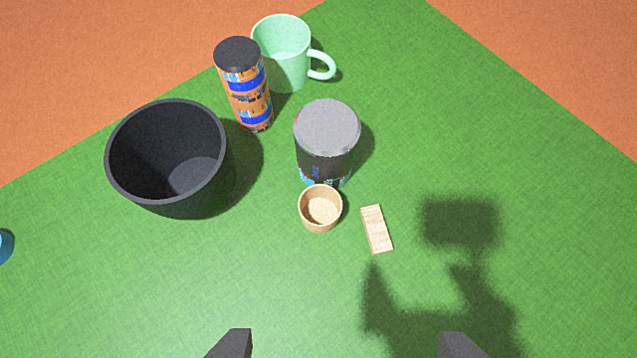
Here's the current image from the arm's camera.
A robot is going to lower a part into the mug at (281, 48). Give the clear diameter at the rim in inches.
About 3.0 inches.
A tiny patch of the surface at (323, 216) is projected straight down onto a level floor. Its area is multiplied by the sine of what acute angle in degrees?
About 90 degrees.
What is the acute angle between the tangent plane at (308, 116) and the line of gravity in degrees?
About 90 degrees.
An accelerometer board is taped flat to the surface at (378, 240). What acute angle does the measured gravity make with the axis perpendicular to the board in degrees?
About 0 degrees.
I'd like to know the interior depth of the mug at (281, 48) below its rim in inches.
About 2.7 inches.
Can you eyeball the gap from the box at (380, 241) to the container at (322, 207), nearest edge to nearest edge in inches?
About 1.1 inches.
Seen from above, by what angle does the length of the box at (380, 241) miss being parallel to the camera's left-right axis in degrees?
About 77 degrees.
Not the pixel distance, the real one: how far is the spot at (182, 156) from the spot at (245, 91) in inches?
About 5.3 inches.
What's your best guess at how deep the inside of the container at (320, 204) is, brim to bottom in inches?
About 1.6 inches.
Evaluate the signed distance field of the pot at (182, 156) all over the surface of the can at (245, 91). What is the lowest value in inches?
About 1.5 inches.
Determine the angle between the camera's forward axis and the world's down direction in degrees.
About 23 degrees.
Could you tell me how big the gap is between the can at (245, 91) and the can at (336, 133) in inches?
About 2.5 inches.
